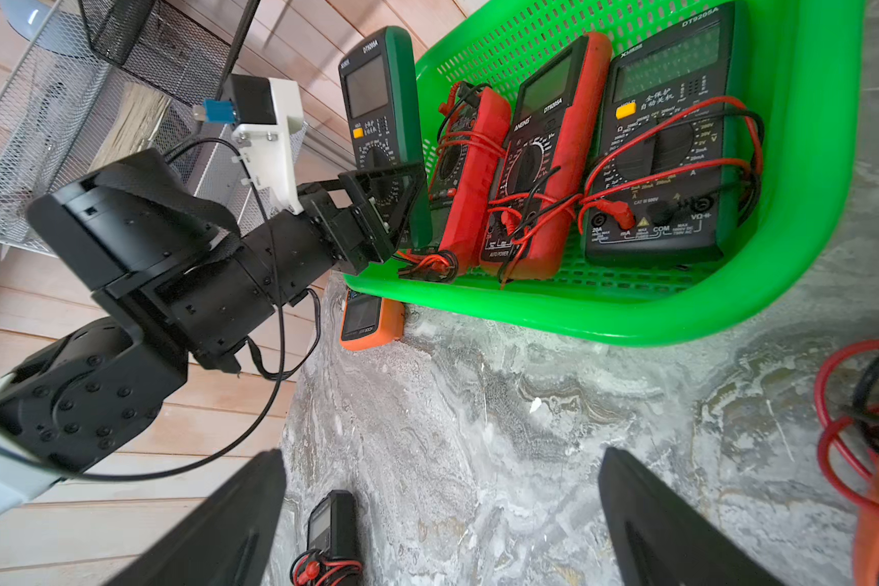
- Suppose the red multimeter at <548, 150> gets towed away from the dark multimeter at <381, 97>. Which side of the red multimeter at <548, 150> is at the back, left or right?
= left
- Would shifting the dark multimeter at <381, 97> a little to the right in the picture bring it closer to the red multimeter at <548, 150> there?
= yes
